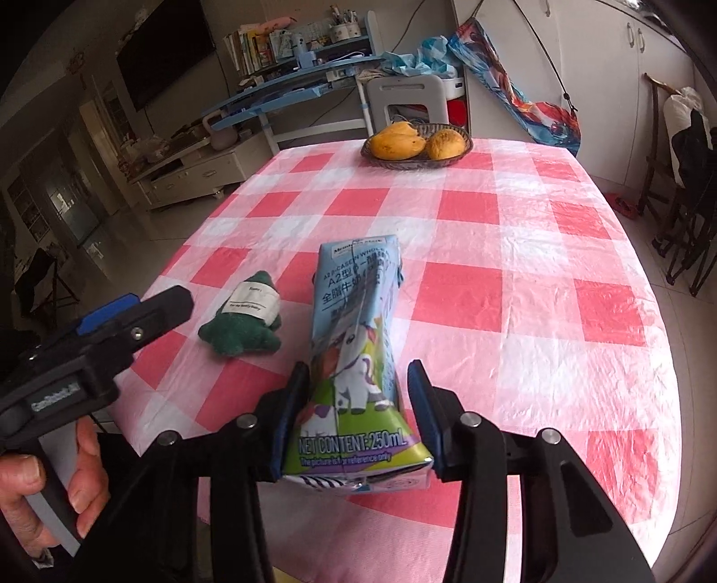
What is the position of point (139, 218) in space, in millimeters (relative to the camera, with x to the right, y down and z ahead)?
(-2263, -862, 2089)

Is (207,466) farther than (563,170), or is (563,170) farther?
(563,170)

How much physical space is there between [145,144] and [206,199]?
0.913 m

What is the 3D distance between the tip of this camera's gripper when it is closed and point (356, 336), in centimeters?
4.7

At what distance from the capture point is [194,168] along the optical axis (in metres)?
1.391

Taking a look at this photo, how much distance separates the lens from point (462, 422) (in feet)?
0.235

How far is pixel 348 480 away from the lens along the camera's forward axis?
6.7 cm

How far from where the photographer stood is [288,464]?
69mm

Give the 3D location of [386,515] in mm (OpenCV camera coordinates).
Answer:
(13, 97, 97)

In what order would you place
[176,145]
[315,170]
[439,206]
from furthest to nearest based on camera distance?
[176,145] > [315,170] > [439,206]

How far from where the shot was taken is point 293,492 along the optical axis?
11.2 centimetres

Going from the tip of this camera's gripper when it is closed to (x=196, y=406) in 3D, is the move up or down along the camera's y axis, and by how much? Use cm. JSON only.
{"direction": "down", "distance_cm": 3.5}

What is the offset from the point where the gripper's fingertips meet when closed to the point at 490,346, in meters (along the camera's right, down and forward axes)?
(0.073, -0.011, 0.012)

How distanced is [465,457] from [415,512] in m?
0.062

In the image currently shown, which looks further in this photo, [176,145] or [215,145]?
[176,145]

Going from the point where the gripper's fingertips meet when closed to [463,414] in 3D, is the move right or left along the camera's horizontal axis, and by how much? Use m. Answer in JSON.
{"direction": "right", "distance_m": 0.031}

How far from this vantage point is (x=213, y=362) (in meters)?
0.177

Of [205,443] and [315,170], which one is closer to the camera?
[205,443]

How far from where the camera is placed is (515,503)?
0.084 m

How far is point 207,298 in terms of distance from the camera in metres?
0.226

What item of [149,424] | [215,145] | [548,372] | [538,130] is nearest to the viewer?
[548,372]

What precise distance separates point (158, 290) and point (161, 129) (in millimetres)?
2497

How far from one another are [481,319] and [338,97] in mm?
1472

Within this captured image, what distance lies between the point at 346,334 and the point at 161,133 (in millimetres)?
2745

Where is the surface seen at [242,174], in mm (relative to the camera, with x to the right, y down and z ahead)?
(-649, -710, 1333)

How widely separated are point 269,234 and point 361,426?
0.242m

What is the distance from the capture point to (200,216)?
4.858ft
